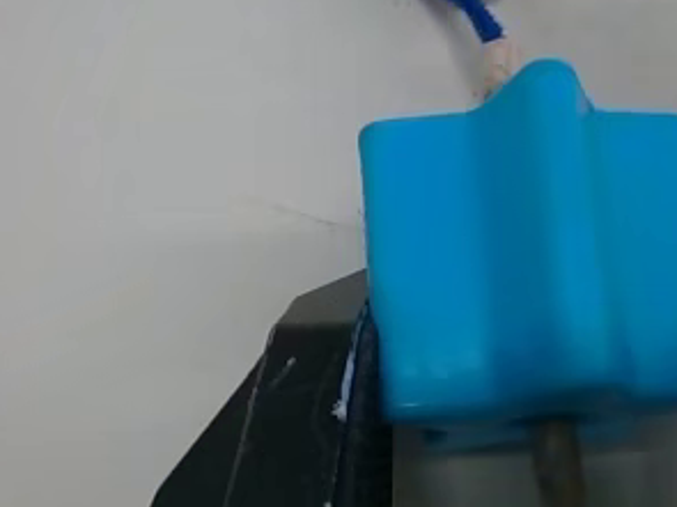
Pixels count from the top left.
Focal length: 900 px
From where the picture was taken, the small cyan star-shaped plastic bead at [538, 274] is about 7.3 cm away.
From where the picture was taken, the surface at [646, 269] is about 7.6 cm away.
From where the picture was taken, the surface at [538, 207] is about 7.4 cm away.
From where the picture was taken, the surface at [276, 37] is about 12.1 cm away.
From where the picture was taken, the surface at [377, 480] is about 7.8 cm away.
